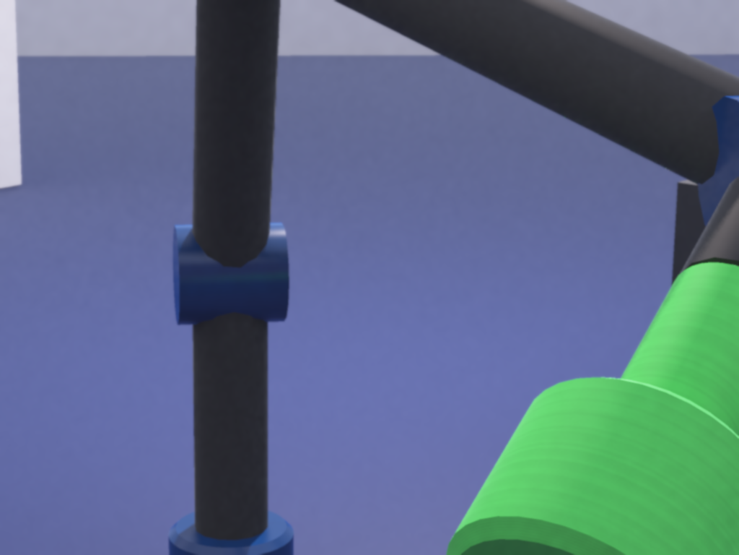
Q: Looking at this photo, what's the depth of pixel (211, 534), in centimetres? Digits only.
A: 92.4
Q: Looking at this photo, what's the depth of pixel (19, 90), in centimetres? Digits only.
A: 307.4
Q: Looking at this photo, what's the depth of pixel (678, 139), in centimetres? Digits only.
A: 59.9
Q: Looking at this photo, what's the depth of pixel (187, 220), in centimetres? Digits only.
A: 194.3
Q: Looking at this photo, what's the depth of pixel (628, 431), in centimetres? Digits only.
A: 46.0
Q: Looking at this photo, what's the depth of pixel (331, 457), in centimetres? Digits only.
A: 116.0
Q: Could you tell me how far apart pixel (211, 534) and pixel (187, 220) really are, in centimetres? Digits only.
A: 104.7
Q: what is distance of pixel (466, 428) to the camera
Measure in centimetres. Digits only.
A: 122.3
